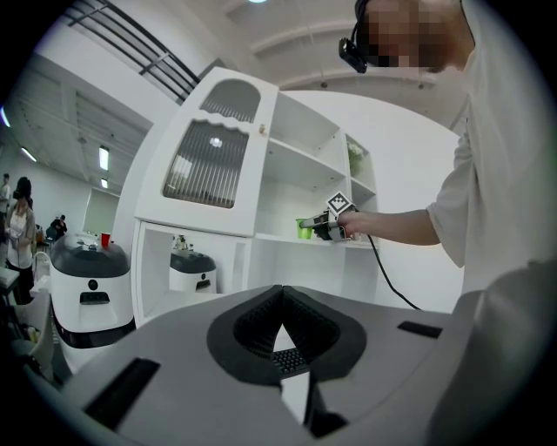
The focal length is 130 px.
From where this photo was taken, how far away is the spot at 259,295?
0.087 meters
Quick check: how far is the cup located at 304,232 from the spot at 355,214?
0.188 meters
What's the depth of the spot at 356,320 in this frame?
0.054 meters
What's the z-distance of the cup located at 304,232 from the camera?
0.479 meters
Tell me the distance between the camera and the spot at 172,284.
0.793 meters
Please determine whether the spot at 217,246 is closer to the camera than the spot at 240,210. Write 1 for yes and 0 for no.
0
